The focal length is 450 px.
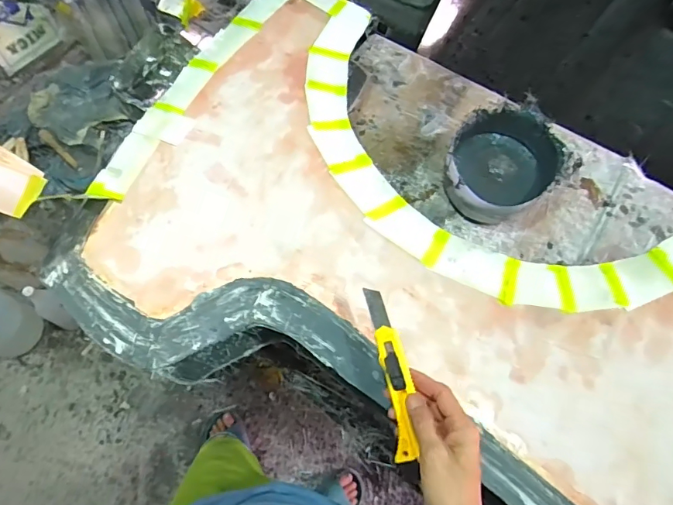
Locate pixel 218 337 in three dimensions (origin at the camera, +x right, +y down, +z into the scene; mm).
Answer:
(-141, 101, 533)

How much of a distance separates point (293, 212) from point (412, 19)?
3.826ft

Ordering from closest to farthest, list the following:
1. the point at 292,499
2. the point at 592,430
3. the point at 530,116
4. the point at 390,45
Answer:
the point at 592,430, the point at 292,499, the point at 530,116, the point at 390,45

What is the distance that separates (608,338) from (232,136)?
535 mm

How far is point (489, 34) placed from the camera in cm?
132.5

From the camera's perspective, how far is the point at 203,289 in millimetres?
540

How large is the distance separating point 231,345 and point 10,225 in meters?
1.286

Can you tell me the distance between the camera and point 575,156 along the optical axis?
74.3 cm

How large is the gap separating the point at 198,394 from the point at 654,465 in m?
1.155

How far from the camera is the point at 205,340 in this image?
20.82 inches

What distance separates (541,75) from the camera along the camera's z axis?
1.291m

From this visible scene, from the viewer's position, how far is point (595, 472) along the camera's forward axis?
1.566 feet

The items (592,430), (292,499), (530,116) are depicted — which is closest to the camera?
(592,430)

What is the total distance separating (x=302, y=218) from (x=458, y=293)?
0.216 m

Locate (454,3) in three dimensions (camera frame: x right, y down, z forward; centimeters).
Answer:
(33.7, -71.0, 129.4)

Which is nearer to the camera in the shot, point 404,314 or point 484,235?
point 404,314

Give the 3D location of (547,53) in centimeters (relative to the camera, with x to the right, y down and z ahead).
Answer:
(58.5, -55.0, 126.2)

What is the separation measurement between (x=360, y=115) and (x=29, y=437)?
1277 millimetres

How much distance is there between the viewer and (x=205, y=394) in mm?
1347

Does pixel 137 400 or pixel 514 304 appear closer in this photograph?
pixel 514 304

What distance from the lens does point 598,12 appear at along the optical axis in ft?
3.840

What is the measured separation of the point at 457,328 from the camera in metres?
0.530
